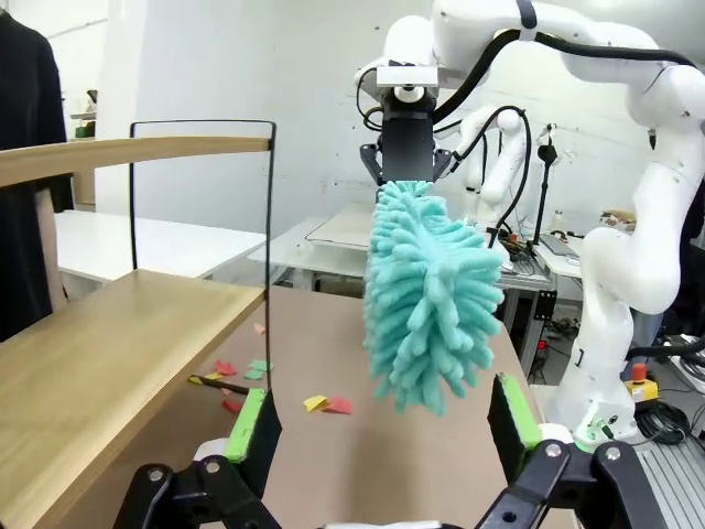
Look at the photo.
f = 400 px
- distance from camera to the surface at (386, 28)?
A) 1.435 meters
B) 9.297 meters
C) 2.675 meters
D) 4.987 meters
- C
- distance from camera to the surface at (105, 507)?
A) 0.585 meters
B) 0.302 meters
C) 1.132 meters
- B
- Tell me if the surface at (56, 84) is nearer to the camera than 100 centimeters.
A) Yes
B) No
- A
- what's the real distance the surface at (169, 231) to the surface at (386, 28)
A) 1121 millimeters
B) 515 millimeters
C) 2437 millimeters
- C
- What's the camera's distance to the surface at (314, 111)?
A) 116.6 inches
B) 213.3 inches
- A
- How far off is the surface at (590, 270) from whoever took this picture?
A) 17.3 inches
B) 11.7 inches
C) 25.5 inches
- C
